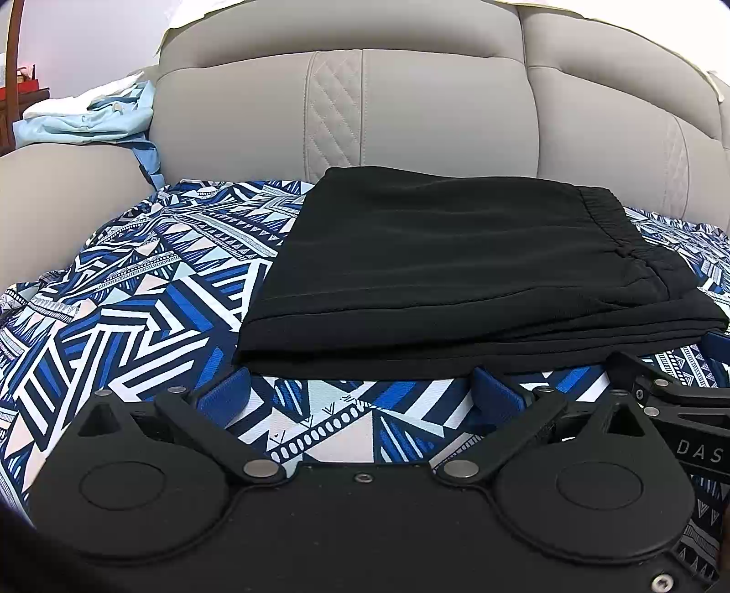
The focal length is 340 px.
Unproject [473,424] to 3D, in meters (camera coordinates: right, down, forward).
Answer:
(0.048, 0.059, 0.131)

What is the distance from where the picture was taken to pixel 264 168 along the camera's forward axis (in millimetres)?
488

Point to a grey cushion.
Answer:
(59, 192)

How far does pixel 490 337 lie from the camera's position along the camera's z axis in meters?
0.153

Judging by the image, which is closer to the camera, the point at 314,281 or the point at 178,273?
the point at 314,281

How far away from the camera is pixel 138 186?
438mm

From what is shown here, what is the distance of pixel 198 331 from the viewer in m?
0.177

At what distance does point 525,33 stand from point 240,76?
527 mm

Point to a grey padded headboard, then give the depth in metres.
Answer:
[410, 105], 0.451 metres

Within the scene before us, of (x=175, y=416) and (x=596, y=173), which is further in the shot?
(x=596, y=173)

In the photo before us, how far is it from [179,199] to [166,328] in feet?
1.086

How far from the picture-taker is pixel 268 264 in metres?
0.249

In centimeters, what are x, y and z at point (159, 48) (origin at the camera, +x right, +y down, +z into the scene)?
(-40.6, -47.6, 46.1)

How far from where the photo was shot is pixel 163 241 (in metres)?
0.290

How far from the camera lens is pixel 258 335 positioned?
0.142 m

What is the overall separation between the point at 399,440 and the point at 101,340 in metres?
0.186

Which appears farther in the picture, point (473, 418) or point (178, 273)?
point (178, 273)

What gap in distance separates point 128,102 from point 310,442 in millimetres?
733

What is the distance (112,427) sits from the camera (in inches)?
2.83
